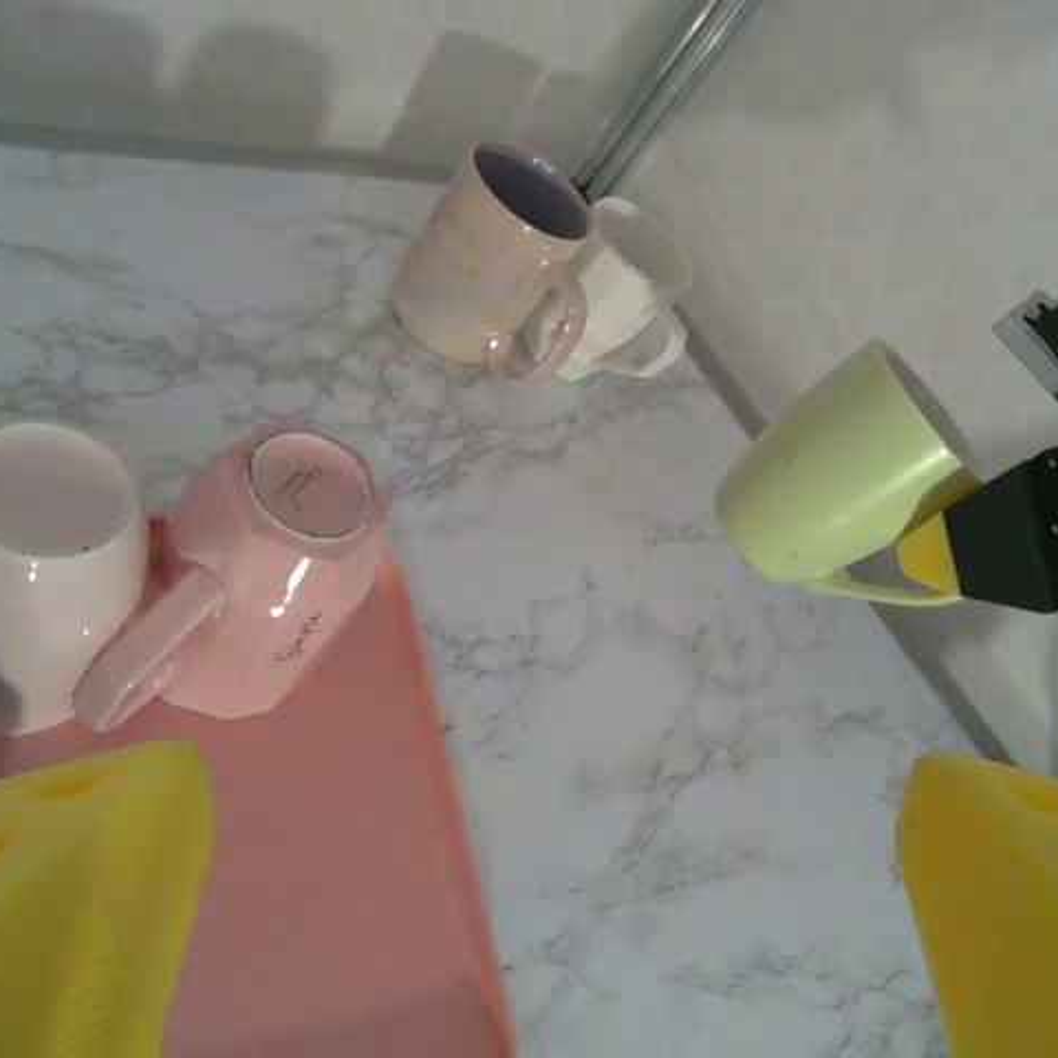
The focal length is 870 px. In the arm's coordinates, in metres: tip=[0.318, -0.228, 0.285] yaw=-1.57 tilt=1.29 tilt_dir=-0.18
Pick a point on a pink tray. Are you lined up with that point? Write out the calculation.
Pink tray: at (342, 937)
Going straight down, the gripper lands: below the picture
Gap right in the picture ≈ 0.071 m
Gap up in the picture ≈ 0.059 m
Picture right, in the arm's axes = (cos(yaw), sin(yaw)) = (cos(-1.57), sin(-1.57)) = (0.001, -1.000)
Picture up, in the arm's axes = (-sin(yaw), cos(yaw)) = (1.000, 0.001)
Move = gap right × picture right + gap up × picture up = 0.071 × (0.001, -1.000) + 0.059 × (1.000, 0.001) = (0.059, -0.071) m
Target = tip + move = (0.318, -0.228) + (0.059, -0.071) = (0.377, -0.299) m
Distance to move = √(0.059² + (-0.071)²) = 0.092 m
Lined up (within 0.02 m)? 0.092 ≥ 0.02, so no
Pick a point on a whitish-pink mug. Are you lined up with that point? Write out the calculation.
Whitish-pink mug: at (278, 530)
Going straight down, the gripper lands: below the picture
Gap right in the picture ≈ -0.013 m
Gap up in the picture ≈ 0.148 m
Picture right, in the arm's axes = (cos(yaw), sin(yaw)) = (cos(-1.57), sin(-1.57)) = (0.001, -1.000)
Picture up, in the arm's axes = (-sin(yaw), cos(yaw)) = (1.000, 0.001)
Move = gap right × picture right + gap up × picture up = -0.013 × (0.001, -1.000) + 0.148 × (1.000, 0.001) = (0.148, 0.013) m
Target = tip + move = (0.318, -0.228) + (0.148, 0.013) = (0.466, -0.215) m
Distance to move = √(0.148² + 0.013²) = 0.149 m
Lined up (within 0.02 m)? 0.149 ≥ 0.02, so no
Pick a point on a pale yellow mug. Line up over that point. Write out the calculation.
Pale yellow mug: at (862, 461)
Going straight down, the gripper lands: below the picture
Gap right in the picture ≈ 0.195 m
Gap up in the picture ≈ 0.221 m
Picture right, in the arm's axes = (cos(yaw), sin(yaw)) = (cos(-1.57), sin(-1.57)) = (0.001, -1.000)
Picture up, in the arm's axes = (-sin(yaw), cos(yaw)) = (1.000, 0.001)
Move = gap right × picture right + gap up × picture up = 0.195 × (0.001, -1.000) + 0.221 × (1.000, 0.001) = (0.221, -0.195) m
Target = tip + move = (0.318, -0.228) + (0.221, -0.195) = (0.539, -0.423) m
Distance to move = √(0.221² + (-0.195)²) = 0.295 m
Lined up before moving (within 0.02 m)? 0.295 ≥ 0.02, so no
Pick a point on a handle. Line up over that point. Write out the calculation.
Handle: at (133, 671)
Going straight down, the gripper lands: below the picture
Gap right in the picture ≈ -0.038 m
Gap up in the picture ≈ 0.111 m
Picture right, in the arm's axes = (cos(yaw), sin(yaw)) = (cos(-1.57), sin(-1.57)) = (0.001, -1.000)
Picture up, in the arm's axes = (-sin(yaw), cos(yaw)) = (1.000, 0.001)
Move = gap right × picture right + gap up × picture up = -0.038 × (0.001, -1.000) + 0.111 × (1.000, 0.001) = (0.111, 0.038) m
Target = tip + move = (0.318, -0.228) + (0.111, 0.038) = (0.429, -0.190) m
Distance to move = √(0.111² + 0.038²) = 0.117 m
Lined up before moving (within 0.02 m)? 0.117 ≥ 0.02, so no
